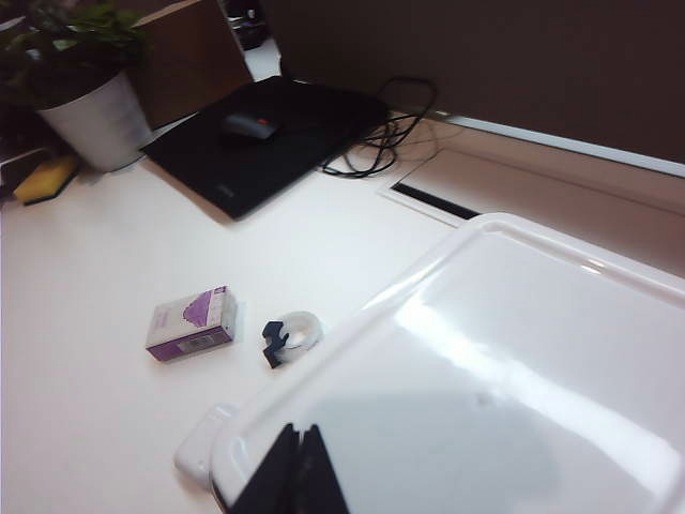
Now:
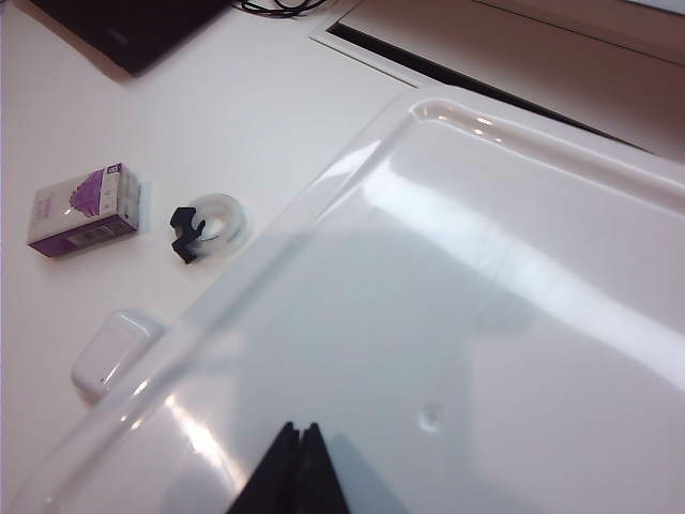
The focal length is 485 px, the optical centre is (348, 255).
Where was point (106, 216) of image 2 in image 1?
[212, 327]
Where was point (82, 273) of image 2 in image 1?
[186, 374]
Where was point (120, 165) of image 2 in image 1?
[225, 287]
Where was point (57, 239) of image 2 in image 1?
[170, 345]
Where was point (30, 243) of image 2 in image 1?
[148, 347]
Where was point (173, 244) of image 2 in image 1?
[264, 351]
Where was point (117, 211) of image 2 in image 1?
[220, 323]
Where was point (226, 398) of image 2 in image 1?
hidden
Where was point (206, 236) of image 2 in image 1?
[289, 345]
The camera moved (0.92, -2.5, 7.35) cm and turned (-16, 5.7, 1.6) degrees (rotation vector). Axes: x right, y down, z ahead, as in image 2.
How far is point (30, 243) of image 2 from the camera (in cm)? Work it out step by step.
In image 1: (148, 347)
Lens distortion: small
With the camera's turn undone = (148, 347) rotated by (16, -5.7, -1.6) degrees = (93, 218)
Shift in x = 93 - 30 = 63 px
Pixels from centre = 93 - 348 = -255 px
Depth = (focal length * move right - pixels from centre * move ahead) / shift = (485 * 0.92 - (-255) * 7.35) / 63 = (446.2 - (-1874.25)) / 63 = 2320.45 / 63 = 36.8 cm
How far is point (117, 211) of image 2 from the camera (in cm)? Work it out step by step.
In image 1: (220, 323)
Lens distortion: small
With the camera's turn undone = (220, 323) rotated by (16, -5.7, -1.6) degrees = (167, 191)
Shift in x = 167 - 117 = 50 px
Pixels from centre = 167 - 348 = -181 px
Depth = (focal length * move right - pixels from centre * move ahead) / shift = (485 * 0.92 - (-181) * 7.35) / 50 = (446.2 - (-1330.35)) / 50 = 1776.55 / 50 = 35.5 cm
